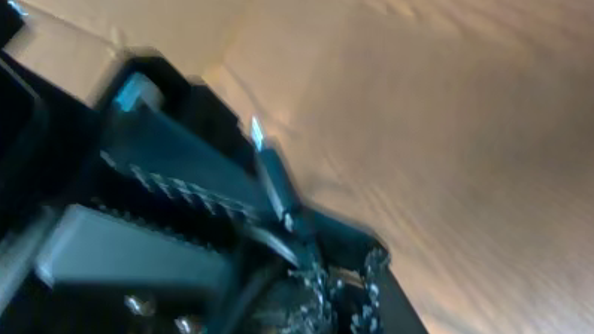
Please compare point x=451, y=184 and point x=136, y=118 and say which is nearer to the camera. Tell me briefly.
Point x=136, y=118 is closer.
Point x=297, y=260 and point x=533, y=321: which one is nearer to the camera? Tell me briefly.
That's point x=297, y=260.
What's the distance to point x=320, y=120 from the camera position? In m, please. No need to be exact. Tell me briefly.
Somewhere near 0.58m.
